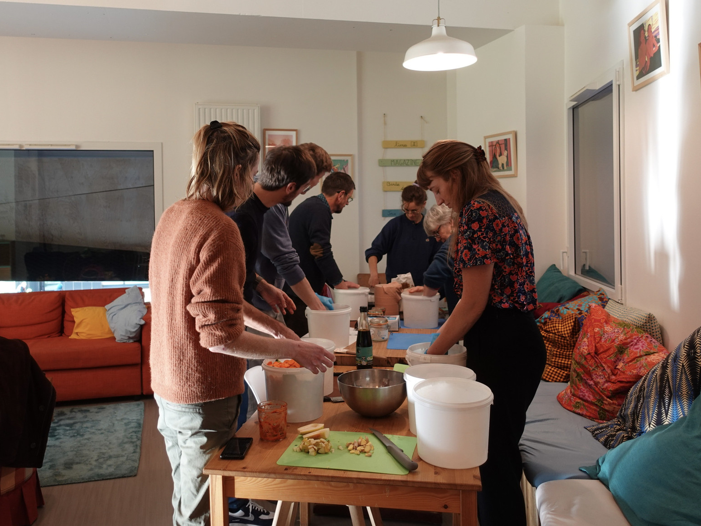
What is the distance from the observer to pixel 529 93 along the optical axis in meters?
4.10

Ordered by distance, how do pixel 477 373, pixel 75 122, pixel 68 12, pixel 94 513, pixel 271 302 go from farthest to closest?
pixel 75 122
pixel 68 12
pixel 94 513
pixel 271 302
pixel 477 373

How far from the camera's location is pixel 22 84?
204 inches

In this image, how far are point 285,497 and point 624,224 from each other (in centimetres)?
248

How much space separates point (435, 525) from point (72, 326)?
351cm

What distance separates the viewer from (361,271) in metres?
5.81

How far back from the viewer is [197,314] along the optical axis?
1358 millimetres

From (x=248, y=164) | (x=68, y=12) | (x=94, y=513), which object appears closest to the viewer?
(x=248, y=164)

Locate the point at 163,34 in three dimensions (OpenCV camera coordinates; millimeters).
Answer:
(-1425, -1742, 4487)

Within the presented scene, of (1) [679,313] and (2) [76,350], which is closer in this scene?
(1) [679,313]

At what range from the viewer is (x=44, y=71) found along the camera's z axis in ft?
17.1

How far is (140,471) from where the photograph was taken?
3239mm

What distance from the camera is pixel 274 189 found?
217 cm

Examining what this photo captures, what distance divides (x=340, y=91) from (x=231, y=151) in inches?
172

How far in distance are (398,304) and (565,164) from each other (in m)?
1.88

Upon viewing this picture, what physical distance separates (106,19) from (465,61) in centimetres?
263

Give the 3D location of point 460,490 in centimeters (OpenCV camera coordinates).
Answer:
(24, 50, 128)

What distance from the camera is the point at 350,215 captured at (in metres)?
5.70

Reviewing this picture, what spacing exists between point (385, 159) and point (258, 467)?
4642mm

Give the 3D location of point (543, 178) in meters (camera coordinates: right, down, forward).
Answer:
(1.38, -0.60, 4.16)

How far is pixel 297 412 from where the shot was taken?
5.32ft

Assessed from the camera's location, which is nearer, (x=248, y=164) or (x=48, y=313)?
(x=248, y=164)

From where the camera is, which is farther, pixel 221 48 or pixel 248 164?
pixel 221 48
